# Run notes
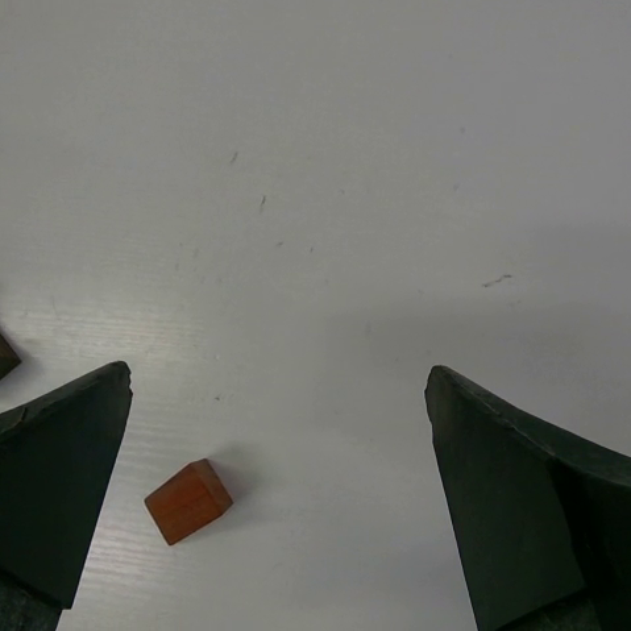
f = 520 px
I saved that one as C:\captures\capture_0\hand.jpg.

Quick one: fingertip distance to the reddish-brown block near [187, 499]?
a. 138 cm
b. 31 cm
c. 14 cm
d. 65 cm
c
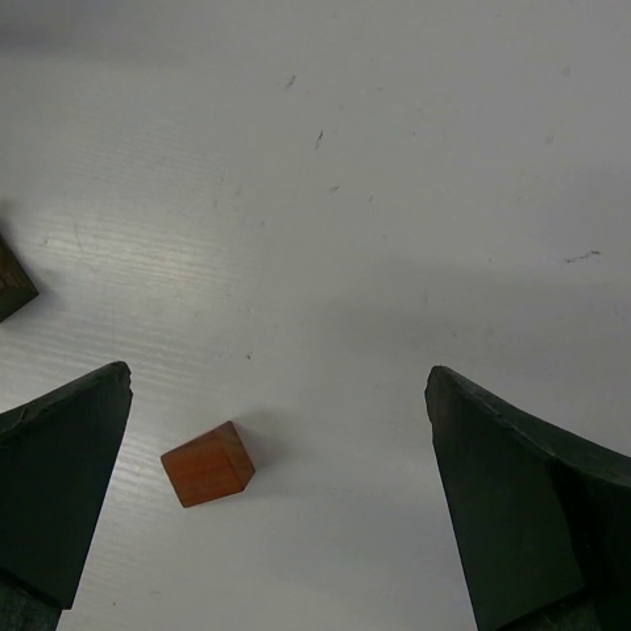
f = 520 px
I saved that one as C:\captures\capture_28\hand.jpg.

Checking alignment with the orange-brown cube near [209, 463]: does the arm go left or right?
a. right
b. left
b
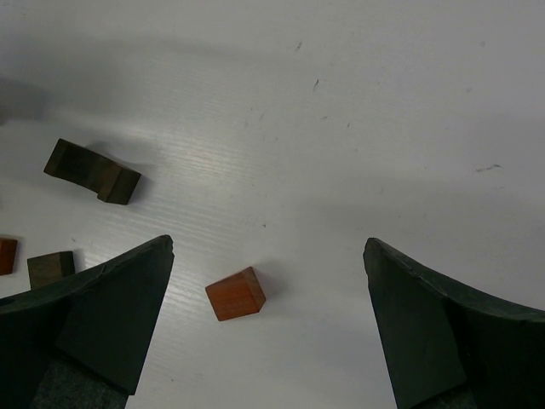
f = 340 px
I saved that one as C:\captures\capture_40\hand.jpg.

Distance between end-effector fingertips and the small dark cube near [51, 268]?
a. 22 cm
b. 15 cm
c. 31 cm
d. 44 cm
a
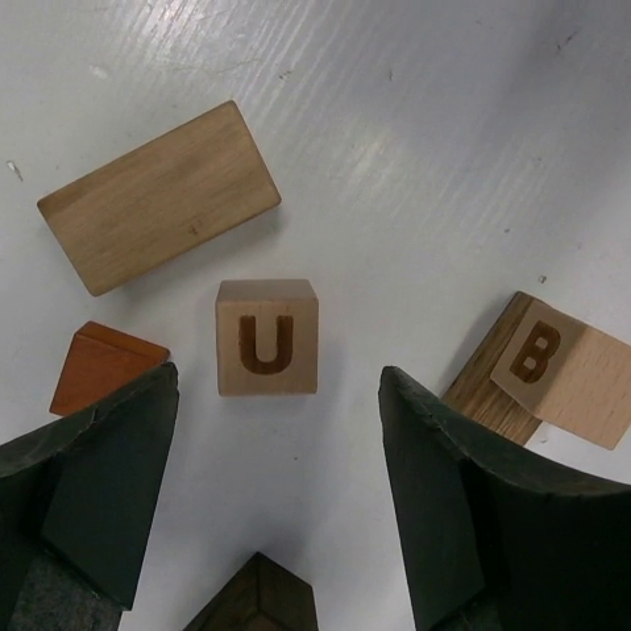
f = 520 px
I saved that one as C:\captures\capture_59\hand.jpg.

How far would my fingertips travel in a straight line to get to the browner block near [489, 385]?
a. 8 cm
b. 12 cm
a
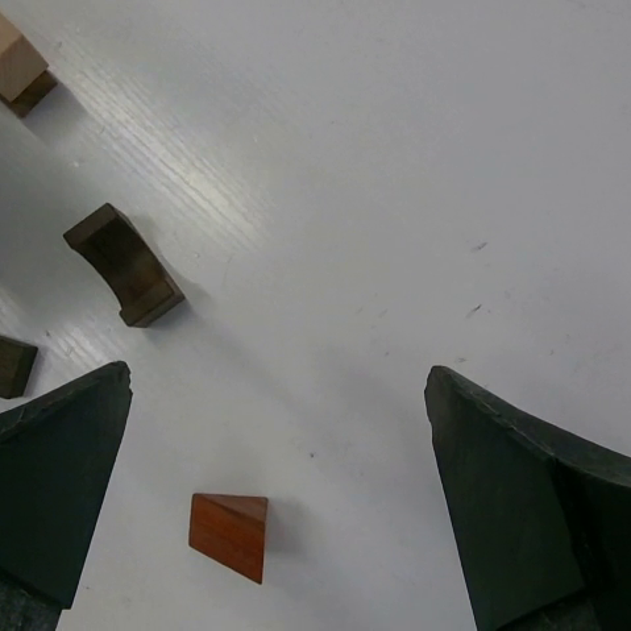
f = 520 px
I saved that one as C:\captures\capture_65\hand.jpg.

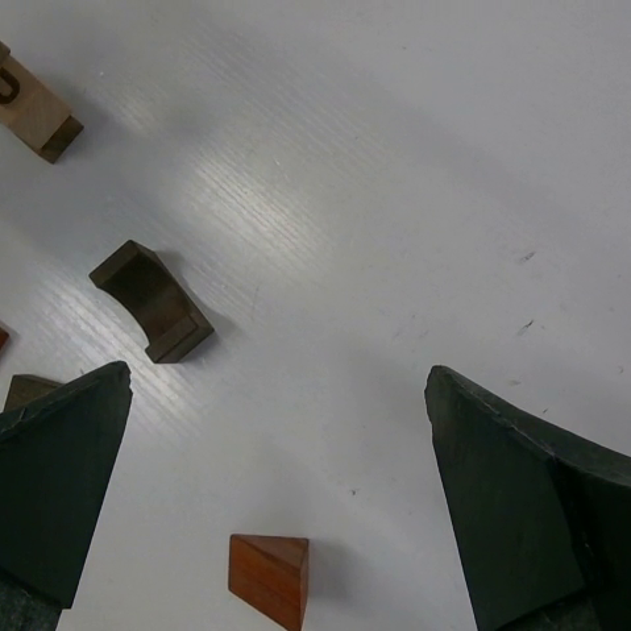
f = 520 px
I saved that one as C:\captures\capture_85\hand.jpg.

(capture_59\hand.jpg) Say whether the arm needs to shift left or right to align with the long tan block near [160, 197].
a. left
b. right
a
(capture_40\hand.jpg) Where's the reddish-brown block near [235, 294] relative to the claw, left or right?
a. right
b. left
b
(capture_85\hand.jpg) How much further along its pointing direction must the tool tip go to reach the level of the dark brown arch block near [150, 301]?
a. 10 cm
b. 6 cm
a
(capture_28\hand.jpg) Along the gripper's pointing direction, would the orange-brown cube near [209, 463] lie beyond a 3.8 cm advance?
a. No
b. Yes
a
